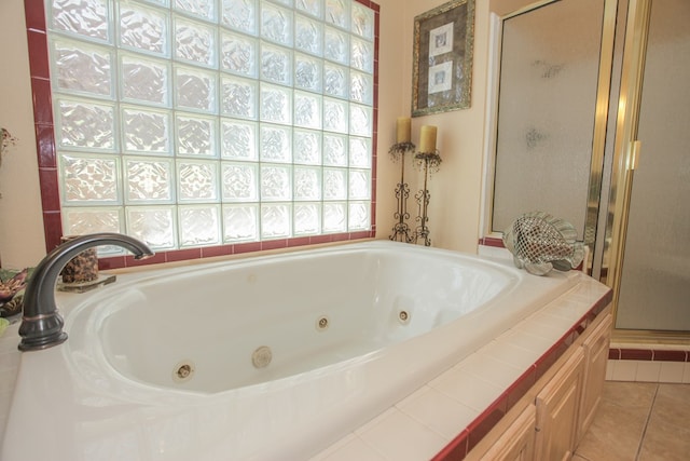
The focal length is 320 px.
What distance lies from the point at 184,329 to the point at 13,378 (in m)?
0.58

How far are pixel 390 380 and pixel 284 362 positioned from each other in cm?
93

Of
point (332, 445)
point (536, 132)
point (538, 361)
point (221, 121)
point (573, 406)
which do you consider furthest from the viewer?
point (536, 132)

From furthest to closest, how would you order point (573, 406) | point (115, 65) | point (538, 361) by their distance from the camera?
1. point (115, 65)
2. point (573, 406)
3. point (538, 361)

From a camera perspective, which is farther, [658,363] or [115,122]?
[658,363]

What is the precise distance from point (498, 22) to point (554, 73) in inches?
16.2

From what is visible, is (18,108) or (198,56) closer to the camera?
(18,108)

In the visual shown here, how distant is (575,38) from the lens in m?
1.47

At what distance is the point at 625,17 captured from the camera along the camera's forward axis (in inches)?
53.8

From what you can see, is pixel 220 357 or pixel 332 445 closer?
pixel 332 445

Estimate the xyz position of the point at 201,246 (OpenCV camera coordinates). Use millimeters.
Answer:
(-607, 68, 1331)

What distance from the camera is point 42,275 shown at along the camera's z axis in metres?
0.58

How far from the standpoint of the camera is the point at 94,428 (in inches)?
14.7

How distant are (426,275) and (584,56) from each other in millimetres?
1239

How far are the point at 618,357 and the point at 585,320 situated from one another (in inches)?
38.3

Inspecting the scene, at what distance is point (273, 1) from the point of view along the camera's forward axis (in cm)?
142

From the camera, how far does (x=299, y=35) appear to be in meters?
1.54

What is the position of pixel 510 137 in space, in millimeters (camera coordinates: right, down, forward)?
(875, -490, 1668)

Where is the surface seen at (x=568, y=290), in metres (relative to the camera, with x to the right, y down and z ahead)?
(0.75, 0.20, 1.05)

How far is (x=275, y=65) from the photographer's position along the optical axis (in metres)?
1.47

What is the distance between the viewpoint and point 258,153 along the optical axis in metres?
1.45

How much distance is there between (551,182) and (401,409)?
154 cm

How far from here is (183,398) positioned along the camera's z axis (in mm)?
436
